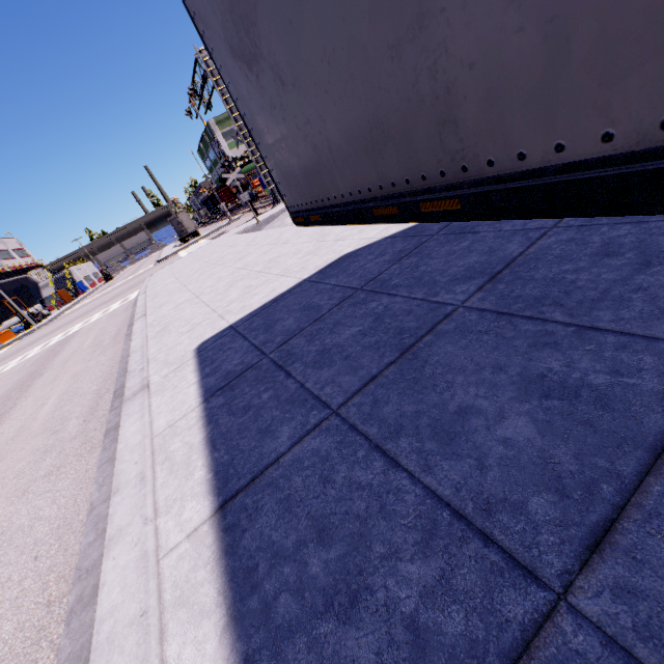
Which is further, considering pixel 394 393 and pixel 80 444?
pixel 80 444

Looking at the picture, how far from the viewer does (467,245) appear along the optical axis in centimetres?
339

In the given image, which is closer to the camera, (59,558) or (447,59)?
(447,59)

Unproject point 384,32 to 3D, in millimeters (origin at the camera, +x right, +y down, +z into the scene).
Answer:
(192, -1096, 1216)

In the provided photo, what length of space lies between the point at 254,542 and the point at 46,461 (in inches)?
170

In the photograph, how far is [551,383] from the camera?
5.30ft

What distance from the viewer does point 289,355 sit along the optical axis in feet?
10.2

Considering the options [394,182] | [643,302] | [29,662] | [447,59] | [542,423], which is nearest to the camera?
[447,59]

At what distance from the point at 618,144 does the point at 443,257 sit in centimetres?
262

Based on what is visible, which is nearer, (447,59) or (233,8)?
(447,59)

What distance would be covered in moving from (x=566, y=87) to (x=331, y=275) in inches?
148

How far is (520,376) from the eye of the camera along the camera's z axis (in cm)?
173

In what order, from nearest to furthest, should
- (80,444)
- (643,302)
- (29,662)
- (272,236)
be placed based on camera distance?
(643,302)
(29,662)
(80,444)
(272,236)

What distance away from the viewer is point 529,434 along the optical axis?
4.76ft

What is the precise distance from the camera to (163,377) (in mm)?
4156

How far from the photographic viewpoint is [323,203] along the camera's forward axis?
8.36ft

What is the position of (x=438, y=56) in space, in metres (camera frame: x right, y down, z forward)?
(0.35, -0.91, 1.09)

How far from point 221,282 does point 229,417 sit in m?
5.73

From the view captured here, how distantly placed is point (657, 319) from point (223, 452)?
103 inches

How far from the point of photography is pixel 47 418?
5867mm

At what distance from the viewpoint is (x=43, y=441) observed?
4.98 meters

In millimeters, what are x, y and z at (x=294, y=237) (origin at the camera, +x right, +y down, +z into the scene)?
(-981, -2460, 8602)

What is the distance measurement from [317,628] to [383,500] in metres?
0.51
